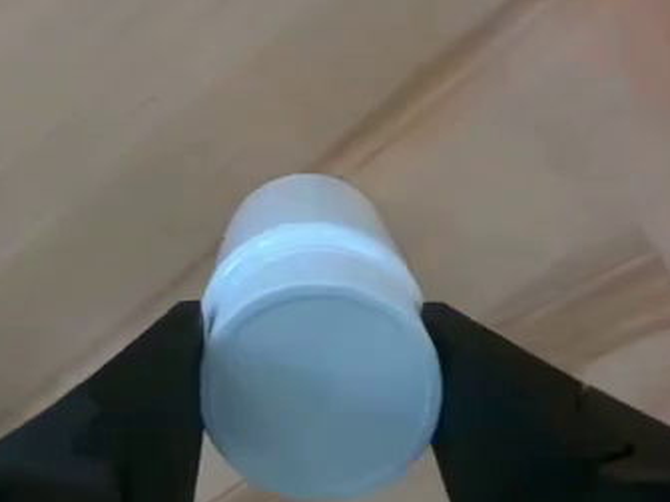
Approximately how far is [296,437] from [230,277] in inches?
1.04

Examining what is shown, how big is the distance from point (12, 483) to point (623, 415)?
6.1cm

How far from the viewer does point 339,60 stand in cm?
17.1

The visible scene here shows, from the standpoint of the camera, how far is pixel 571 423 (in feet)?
0.230

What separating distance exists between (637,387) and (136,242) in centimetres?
15.3

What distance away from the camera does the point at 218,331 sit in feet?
0.301

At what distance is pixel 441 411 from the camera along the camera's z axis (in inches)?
3.78

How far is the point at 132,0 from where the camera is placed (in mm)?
163

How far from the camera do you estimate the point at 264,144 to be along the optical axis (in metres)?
0.176

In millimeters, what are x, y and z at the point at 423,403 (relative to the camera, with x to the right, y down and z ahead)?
(12, 22, 96)

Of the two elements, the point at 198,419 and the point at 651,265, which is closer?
the point at 198,419

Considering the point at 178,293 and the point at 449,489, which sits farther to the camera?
the point at 178,293

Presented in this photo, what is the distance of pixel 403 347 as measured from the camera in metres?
0.094

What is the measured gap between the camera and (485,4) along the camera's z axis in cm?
16.9

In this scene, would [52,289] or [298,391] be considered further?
[52,289]

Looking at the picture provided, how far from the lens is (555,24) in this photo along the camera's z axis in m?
0.171

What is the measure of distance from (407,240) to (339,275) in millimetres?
95

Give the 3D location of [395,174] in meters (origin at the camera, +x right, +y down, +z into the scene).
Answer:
(0.016, -0.021, 0.181)

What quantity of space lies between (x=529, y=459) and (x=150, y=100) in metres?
0.137

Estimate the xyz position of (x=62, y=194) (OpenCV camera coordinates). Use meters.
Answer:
(-0.079, -0.016, 0.178)
